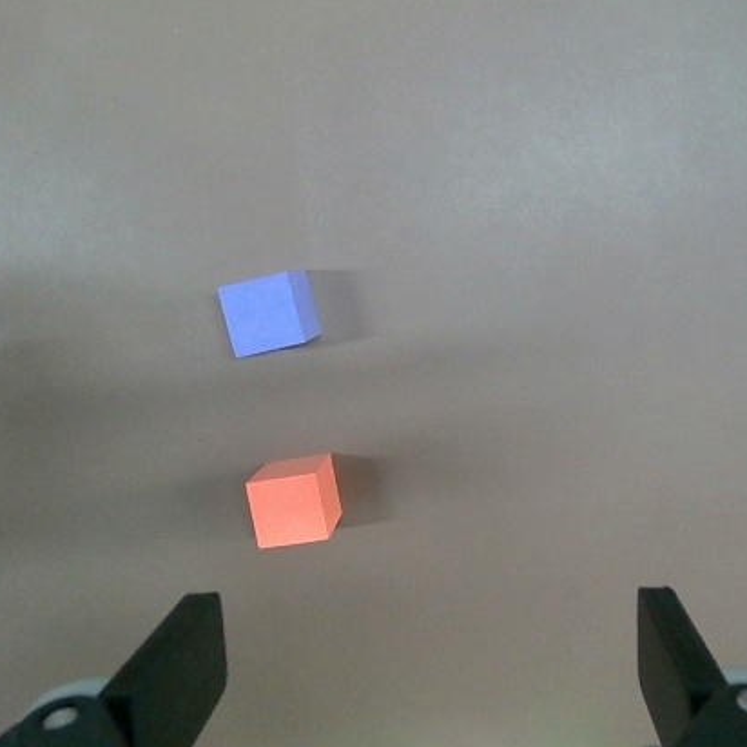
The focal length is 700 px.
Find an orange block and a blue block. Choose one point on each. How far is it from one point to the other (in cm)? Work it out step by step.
Orange block: pixel (294, 497), depth ≈ 60.7 cm
Blue block: pixel (269, 310), depth ≈ 57.3 cm
Difference across the image ≈ 16.0 cm
Depth difference = 60.7 - 57.3 = 3.4 cm
Distance = √(difference across the image² + depth difference²) = √(16.0² + 3.4²) = 16.4 cm
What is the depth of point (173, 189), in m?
0.622
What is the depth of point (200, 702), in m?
0.136
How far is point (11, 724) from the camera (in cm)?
71.9
